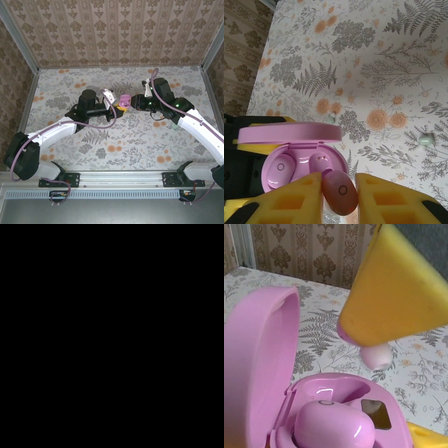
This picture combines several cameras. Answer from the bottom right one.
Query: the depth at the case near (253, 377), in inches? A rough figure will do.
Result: 2
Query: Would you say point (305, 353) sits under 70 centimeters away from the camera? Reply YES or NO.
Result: YES
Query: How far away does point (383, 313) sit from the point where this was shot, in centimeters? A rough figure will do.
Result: 8
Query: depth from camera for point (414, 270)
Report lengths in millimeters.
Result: 66
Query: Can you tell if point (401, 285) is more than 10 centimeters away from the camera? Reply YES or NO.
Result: NO
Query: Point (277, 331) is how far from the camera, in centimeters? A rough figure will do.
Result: 9
